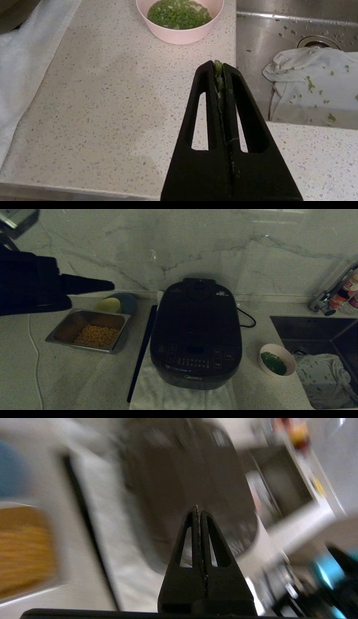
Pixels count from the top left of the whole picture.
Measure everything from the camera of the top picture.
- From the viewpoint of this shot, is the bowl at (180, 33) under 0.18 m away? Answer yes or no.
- No.
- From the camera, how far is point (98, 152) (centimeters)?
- Its depth is about 29.8 cm.
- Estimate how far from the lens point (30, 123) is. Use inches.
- Point (30, 123) sits about 12.4 in away.
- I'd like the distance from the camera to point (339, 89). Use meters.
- I'd say 0.526 m.
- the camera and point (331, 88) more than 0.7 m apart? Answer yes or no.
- No.
